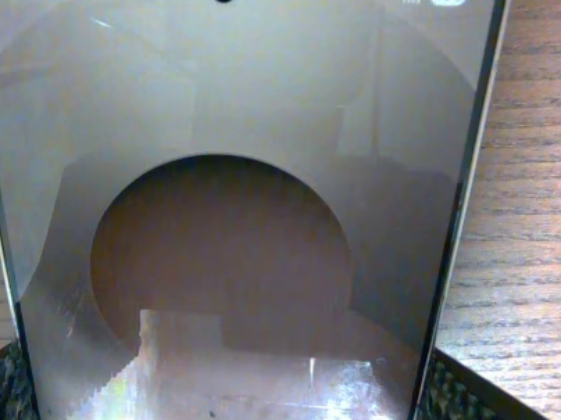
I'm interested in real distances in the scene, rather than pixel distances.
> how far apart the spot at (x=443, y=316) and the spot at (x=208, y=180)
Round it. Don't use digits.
two inches
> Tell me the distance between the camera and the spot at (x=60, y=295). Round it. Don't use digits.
three inches
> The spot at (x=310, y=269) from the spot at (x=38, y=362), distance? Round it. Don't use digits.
two inches
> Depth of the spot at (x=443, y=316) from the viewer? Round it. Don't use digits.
four inches
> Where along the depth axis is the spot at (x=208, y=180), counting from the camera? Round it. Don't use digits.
three inches
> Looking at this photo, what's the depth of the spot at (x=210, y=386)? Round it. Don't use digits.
three inches
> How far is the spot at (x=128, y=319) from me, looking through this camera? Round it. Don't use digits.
three inches
